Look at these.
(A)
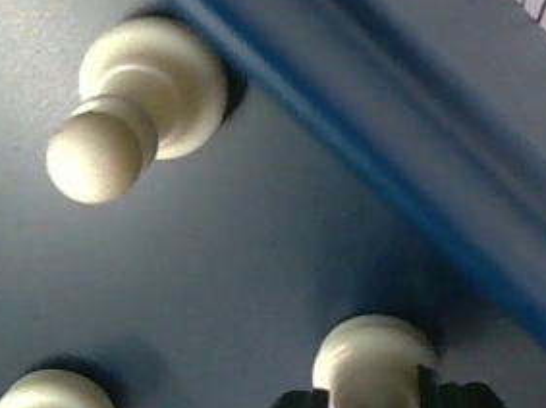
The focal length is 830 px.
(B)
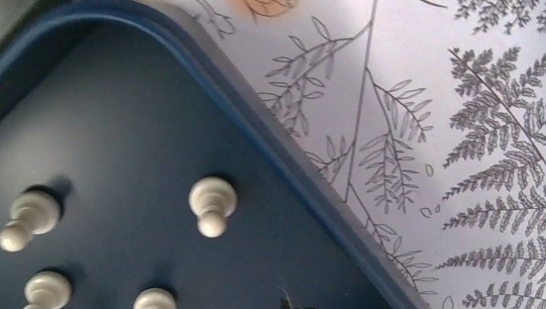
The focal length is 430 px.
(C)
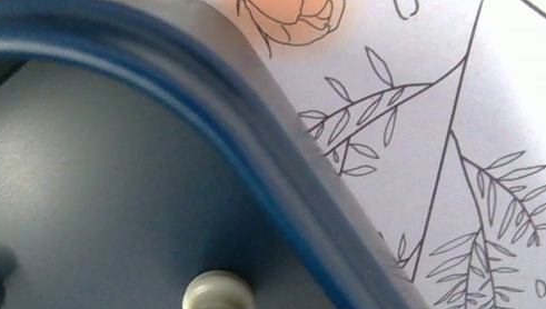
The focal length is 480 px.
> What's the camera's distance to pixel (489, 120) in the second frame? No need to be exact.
Roughly 153 mm from the viewpoint.
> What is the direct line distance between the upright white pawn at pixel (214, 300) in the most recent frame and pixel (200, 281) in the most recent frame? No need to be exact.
My estimate is 5 mm.
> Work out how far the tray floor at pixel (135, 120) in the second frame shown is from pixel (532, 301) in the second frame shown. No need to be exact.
My estimate is 174 mm.
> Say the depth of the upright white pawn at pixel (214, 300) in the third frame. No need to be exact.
99 mm or so.
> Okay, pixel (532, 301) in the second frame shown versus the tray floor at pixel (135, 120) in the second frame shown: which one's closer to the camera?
Closer: the tray floor at pixel (135, 120) in the second frame shown
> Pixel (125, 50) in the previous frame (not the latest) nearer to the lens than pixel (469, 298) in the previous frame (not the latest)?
yes
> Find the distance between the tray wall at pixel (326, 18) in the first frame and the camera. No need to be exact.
I'd say 67 mm.
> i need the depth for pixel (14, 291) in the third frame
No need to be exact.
102 mm or so.
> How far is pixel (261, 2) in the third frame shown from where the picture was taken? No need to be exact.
Depth: 87 mm.
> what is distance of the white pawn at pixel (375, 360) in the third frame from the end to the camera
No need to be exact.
That's 100 mm.
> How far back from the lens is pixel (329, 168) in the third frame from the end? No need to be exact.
96 mm or so.
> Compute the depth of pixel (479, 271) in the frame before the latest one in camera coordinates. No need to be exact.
Roughly 174 mm.
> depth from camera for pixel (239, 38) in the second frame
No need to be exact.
Pixel (239, 38) in the second frame sits about 134 mm away.
